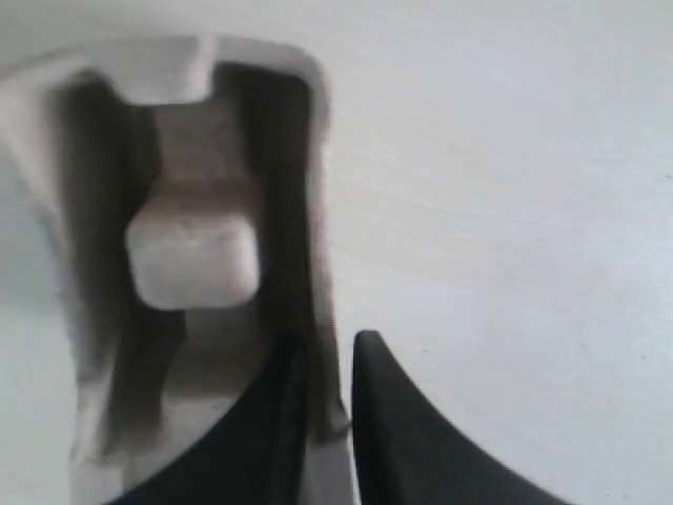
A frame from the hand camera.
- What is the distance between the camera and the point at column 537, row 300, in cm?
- 17.7 cm.
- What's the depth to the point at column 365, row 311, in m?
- 0.169 m.
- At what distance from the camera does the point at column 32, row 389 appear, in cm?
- 16.2 cm.
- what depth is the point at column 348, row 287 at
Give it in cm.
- 16.5 cm.
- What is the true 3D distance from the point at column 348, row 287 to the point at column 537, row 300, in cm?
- 6.6 cm.
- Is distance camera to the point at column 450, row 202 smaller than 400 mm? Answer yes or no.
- Yes.
